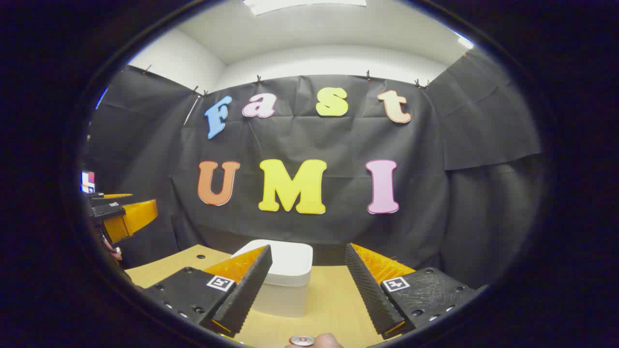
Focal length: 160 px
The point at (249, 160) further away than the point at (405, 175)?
Yes
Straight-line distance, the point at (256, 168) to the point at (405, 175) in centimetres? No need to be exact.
78
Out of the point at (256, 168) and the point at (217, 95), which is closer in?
point at (256, 168)
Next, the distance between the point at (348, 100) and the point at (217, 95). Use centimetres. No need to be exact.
106
